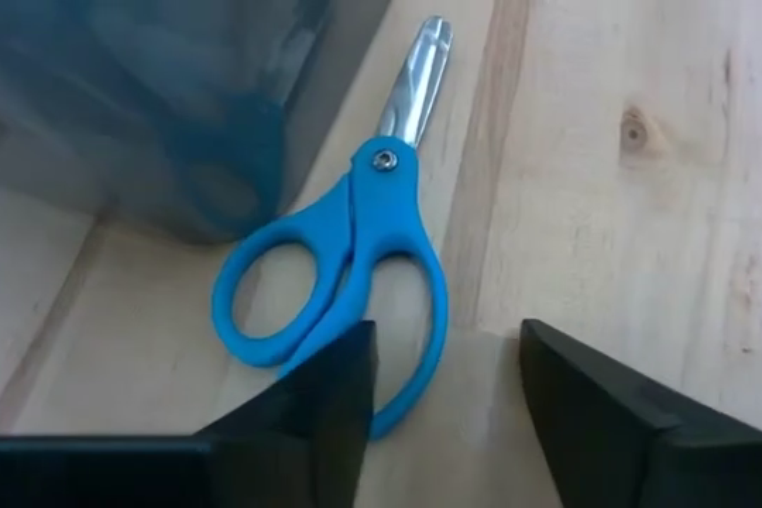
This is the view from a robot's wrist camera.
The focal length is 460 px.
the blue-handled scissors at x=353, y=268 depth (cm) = 10.4
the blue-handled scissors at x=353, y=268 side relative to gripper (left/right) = left
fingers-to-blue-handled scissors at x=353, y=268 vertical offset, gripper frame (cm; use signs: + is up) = 1.8
